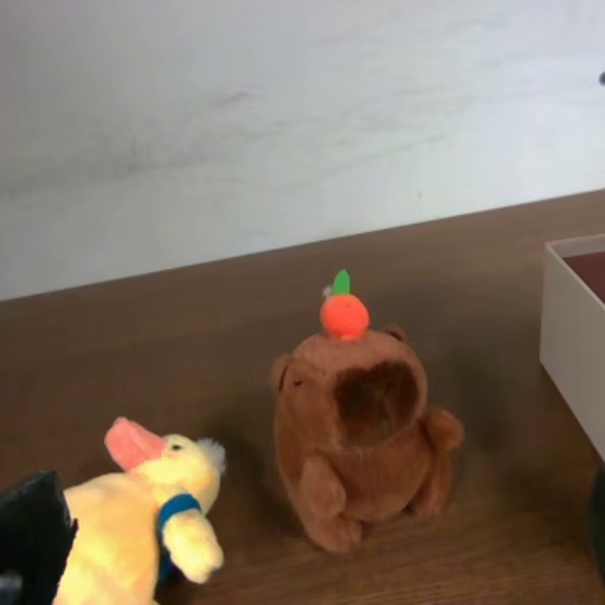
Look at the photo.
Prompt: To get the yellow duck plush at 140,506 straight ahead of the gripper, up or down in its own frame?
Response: Down.

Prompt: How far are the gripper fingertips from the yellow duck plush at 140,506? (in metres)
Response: Approximately 0.20 m.

